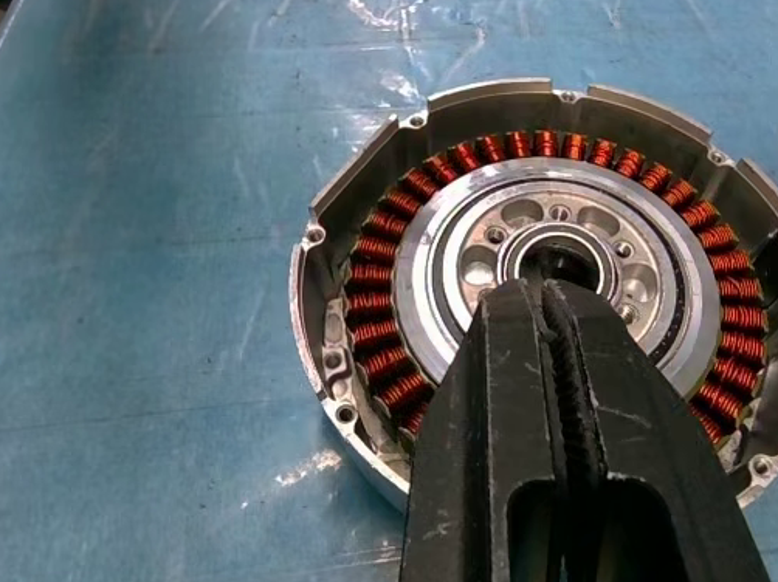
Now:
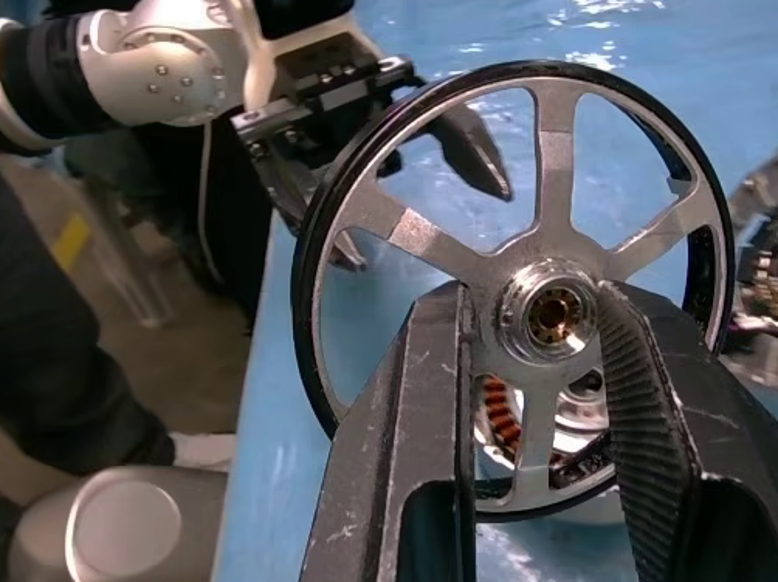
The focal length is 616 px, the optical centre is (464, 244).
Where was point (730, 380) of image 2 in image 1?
on the gripper
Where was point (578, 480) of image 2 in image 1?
moved
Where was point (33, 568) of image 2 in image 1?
out of view
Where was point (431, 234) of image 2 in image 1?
moved
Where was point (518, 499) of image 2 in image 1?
moved
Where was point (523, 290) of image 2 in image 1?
moved
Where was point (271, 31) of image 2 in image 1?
out of view
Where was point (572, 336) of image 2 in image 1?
moved
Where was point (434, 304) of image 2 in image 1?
on the gripper
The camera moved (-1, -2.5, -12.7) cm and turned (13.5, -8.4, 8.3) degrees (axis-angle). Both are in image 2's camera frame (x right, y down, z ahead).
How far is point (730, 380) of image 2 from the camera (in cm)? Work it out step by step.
Same point in image 1: it moves with the camera, so can't triangulate
Estimated depth ≈ 7.2 cm
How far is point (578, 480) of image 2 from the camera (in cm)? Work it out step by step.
Same point in image 1: it moved, so can't triangulate
Estimated depth ≈ 12.0 cm
